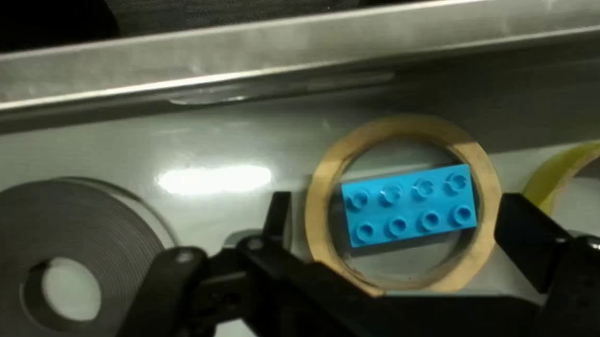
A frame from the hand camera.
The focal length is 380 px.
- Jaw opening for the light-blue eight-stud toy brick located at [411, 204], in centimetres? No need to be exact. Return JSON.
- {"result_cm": 4}
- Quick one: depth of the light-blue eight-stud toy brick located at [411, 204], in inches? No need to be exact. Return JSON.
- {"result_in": 9}
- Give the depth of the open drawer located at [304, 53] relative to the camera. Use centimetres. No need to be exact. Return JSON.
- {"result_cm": 16}
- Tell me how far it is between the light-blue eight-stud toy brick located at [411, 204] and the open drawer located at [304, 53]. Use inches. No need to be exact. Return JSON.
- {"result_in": 4}
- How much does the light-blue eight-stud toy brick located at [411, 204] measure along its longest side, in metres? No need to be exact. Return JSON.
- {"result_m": 0.08}
